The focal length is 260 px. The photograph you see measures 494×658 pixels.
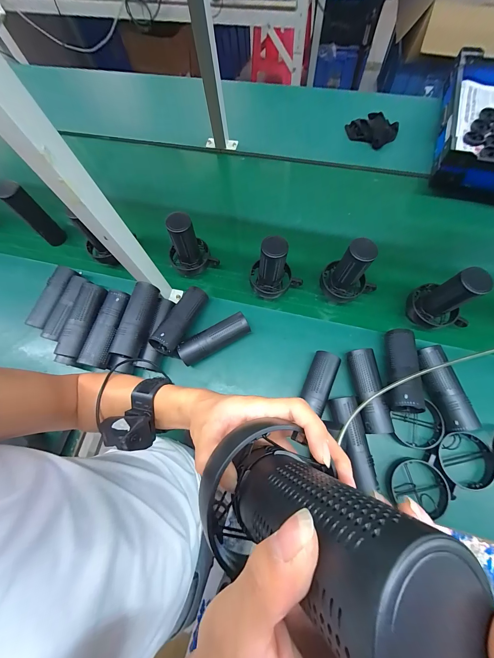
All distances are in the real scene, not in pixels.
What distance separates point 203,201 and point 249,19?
944mm

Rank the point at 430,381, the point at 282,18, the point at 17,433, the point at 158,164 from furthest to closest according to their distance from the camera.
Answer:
the point at 282,18 → the point at 158,164 → the point at 430,381 → the point at 17,433

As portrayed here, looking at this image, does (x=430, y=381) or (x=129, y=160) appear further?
(x=129, y=160)

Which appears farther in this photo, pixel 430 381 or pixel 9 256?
pixel 9 256

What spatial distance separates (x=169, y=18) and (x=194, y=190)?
0.975m

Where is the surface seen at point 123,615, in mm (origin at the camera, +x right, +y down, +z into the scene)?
(-116, 267, 239)

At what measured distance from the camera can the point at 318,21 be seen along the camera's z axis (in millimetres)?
1568

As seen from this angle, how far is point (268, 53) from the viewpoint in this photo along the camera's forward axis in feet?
6.688

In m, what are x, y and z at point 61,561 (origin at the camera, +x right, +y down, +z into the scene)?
(-0.150, 0.189, 0.208)

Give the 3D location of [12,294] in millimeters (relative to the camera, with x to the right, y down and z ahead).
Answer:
(-681, -99, 743)

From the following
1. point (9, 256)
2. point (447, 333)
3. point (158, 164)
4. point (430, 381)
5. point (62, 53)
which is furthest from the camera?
point (62, 53)

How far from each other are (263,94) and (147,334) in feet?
3.492

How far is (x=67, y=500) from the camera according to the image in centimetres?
23.5

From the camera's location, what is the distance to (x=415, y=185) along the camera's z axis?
2.492 feet

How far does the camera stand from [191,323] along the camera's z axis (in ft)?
1.912

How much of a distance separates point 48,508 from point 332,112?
146.5 cm

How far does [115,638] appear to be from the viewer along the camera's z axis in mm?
223

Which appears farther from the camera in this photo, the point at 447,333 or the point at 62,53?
the point at 62,53

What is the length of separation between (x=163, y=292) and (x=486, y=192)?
90.3cm

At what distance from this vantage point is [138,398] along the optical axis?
29.8 cm

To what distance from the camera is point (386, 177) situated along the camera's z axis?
30.54 inches

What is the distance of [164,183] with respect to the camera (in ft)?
3.138

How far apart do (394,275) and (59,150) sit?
69.1 cm
